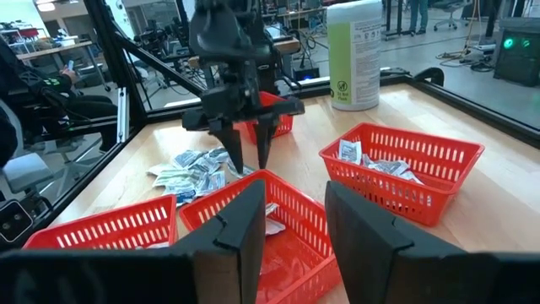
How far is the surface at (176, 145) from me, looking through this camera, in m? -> 0.576
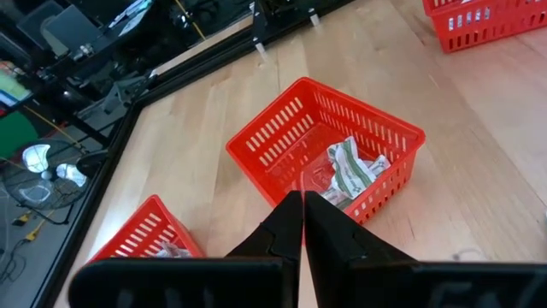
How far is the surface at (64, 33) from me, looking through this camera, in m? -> 1.861
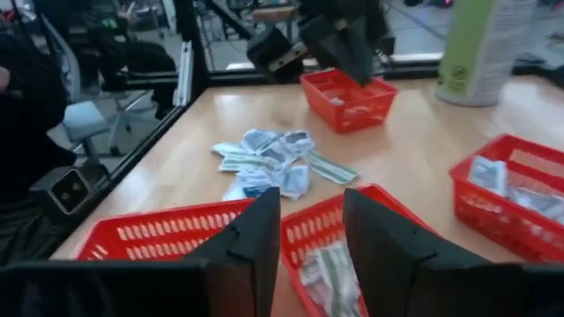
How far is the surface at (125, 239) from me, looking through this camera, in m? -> 0.260
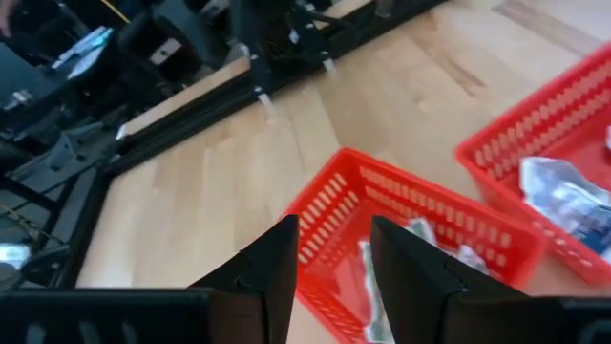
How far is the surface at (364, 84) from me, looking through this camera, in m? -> 0.393
